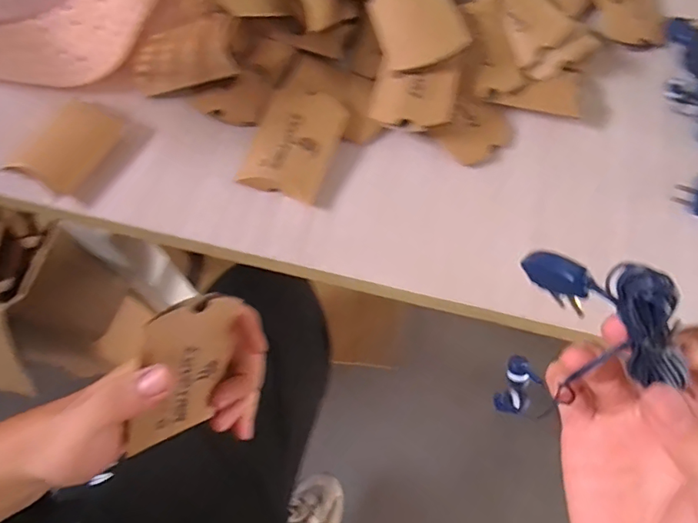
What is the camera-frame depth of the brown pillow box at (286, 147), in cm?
36.8
